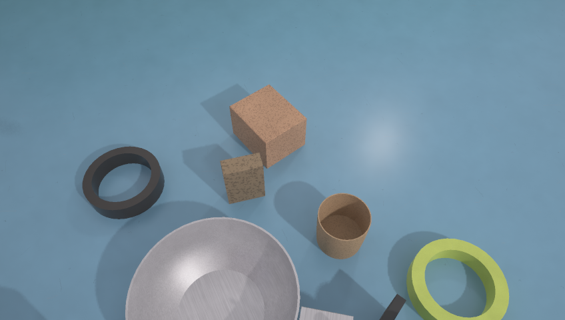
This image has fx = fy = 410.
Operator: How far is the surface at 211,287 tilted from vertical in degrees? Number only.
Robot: 90
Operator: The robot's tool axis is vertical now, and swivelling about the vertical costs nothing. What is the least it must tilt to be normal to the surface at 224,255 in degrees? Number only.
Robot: 43
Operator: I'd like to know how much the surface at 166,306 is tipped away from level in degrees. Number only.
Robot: 40
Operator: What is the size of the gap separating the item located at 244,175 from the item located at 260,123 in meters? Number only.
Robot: 0.024
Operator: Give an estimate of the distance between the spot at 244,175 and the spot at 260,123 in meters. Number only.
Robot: 0.085
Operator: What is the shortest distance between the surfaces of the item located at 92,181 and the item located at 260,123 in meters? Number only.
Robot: 0.116
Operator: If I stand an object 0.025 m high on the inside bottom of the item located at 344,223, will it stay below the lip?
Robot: yes
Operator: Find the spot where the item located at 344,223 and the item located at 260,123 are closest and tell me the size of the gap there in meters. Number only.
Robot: 0.108
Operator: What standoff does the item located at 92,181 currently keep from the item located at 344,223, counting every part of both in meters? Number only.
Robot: 0.211
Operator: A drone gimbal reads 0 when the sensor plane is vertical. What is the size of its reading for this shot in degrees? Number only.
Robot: 54
